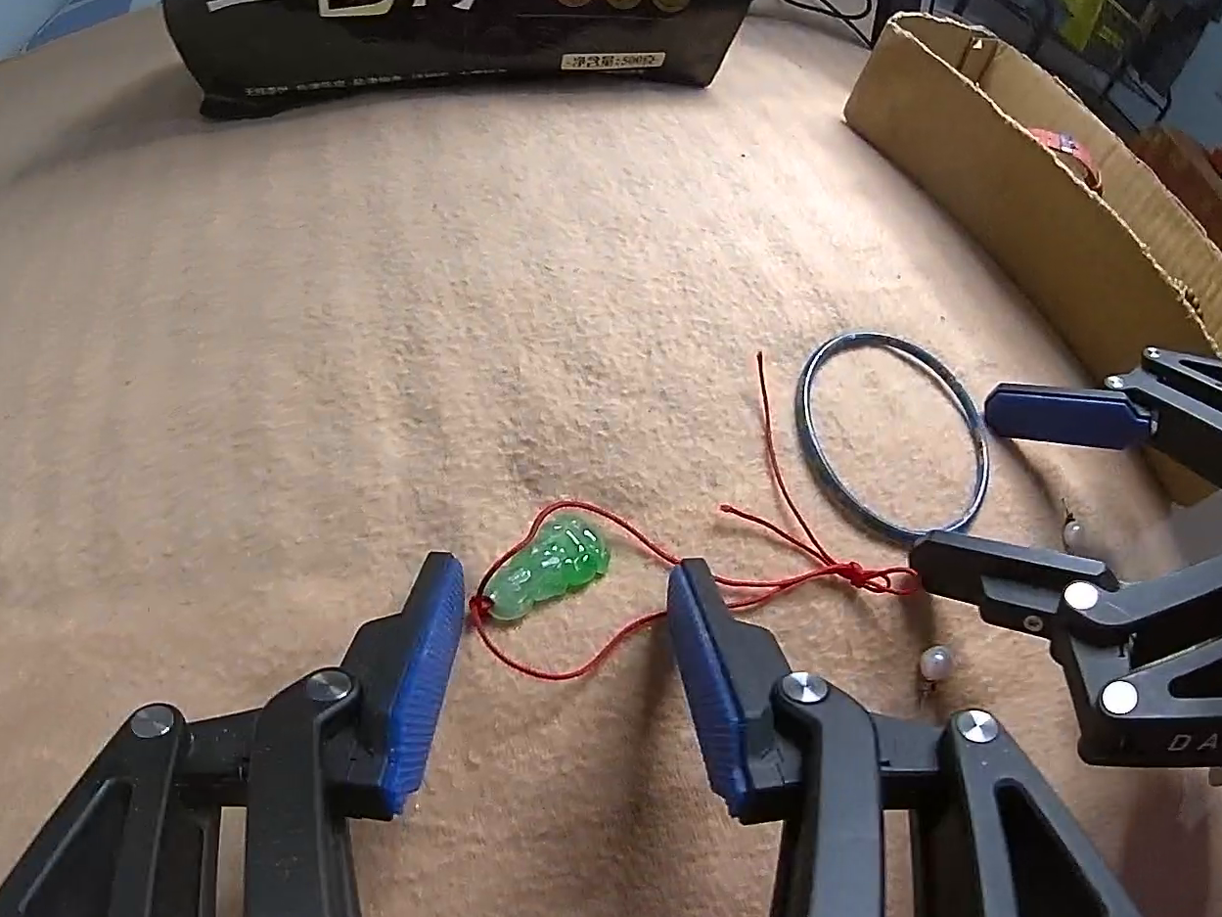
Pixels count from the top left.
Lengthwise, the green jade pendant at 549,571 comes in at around 3.0 centimeters.
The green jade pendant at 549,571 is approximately 1.3 centimeters in width.
